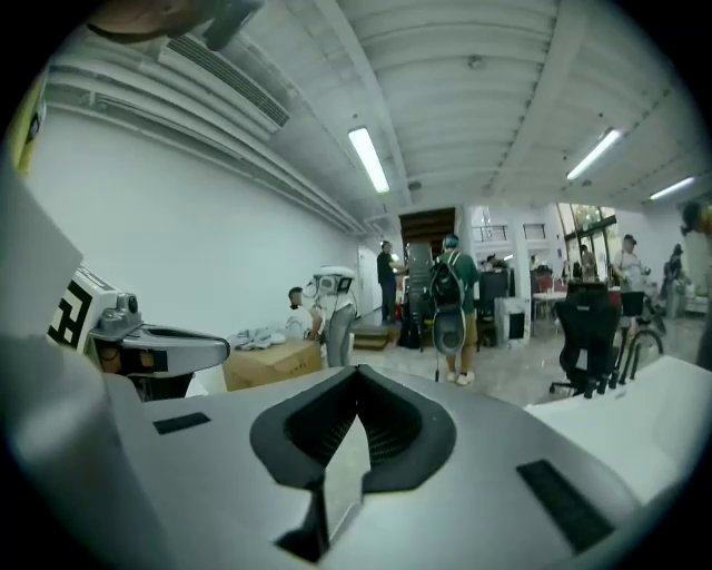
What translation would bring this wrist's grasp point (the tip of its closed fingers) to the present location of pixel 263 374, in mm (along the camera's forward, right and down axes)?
(891, -650, 583)

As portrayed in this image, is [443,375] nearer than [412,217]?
Yes

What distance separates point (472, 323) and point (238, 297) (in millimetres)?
2428

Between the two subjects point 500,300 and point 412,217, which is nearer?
point 500,300

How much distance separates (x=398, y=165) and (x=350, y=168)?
0.692 metres

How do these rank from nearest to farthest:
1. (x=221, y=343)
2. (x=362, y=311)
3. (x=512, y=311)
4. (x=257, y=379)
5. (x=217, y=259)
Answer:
1. (x=221, y=343)
2. (x=257, y=379)
3. (x=217, y=259)
4. (x=512, y=311)
5. (x=362, y=311)

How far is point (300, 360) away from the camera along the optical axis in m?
1.193

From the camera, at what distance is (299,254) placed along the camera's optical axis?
2444mm

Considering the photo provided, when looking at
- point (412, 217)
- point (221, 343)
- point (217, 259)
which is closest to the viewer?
point (221, 343)

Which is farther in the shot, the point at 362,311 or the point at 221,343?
the point at 362,311

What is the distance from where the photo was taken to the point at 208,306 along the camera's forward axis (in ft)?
3.979

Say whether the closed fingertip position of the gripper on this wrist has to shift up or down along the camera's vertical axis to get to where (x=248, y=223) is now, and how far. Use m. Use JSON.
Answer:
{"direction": "up", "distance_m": 0.733}

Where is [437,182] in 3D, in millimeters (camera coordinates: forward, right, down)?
(2457, 1370, -1732)

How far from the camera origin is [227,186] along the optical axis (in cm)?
137.5

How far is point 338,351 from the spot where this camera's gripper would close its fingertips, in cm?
150.4

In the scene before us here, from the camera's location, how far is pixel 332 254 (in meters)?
3.302

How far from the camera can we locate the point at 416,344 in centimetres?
272.0

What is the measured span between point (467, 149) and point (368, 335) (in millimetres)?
3371

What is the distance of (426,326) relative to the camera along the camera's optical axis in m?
2.720

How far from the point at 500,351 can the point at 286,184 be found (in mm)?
3979

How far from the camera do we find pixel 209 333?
118.9 cm

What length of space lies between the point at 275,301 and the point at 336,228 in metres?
2.199

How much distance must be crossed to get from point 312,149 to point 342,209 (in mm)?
1145

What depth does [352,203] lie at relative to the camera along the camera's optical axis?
318.2 centimetres

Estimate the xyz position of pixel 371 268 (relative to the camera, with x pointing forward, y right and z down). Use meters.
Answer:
(5.507, 0.447, -0.481)

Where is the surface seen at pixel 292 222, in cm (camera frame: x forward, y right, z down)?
(230.4, -96.4, -90.4)

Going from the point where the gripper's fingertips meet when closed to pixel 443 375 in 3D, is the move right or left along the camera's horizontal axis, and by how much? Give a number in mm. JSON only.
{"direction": "right", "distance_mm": 1025}
